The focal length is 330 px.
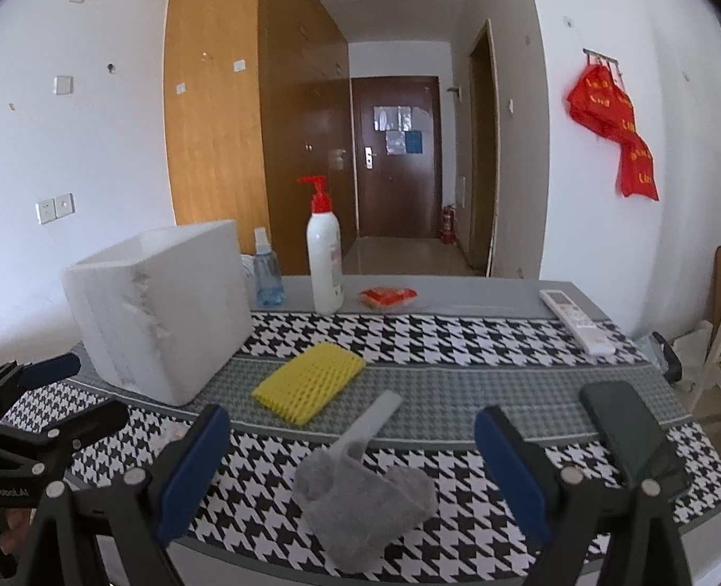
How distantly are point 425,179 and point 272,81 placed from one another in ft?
8.603

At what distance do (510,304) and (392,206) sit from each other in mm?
3537

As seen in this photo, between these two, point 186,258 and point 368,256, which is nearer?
point 186,258

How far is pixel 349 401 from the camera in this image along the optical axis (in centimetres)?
30.2

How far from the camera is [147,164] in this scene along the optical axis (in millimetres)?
1275

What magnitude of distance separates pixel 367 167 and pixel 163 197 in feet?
8.953

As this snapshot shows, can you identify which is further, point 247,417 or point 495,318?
point 495,318

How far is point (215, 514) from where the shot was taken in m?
0.181

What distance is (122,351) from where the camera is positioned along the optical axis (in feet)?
0.898

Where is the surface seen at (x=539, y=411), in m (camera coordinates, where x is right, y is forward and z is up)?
(0.177, 0.267, -0.113)

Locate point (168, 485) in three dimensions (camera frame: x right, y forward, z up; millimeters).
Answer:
(-49, 61, -48)

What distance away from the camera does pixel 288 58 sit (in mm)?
1515

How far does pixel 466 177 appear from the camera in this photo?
2.901 m

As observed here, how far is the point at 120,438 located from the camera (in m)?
0.239

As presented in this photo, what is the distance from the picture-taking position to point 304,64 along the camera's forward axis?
177.0cm

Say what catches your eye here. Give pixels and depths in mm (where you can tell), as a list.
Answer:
- yellow foam net (309, 389)
- pale handle (377, 418): 269 mm
- white foam box (161, 306): 258 mm
- blue spray bottle (264, 275): 500 mm
- dark phone (630, 436)
- white remote (578, 321): 385 mm

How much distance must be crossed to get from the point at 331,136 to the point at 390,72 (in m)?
1.516

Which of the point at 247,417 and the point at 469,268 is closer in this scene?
the point at 247,417
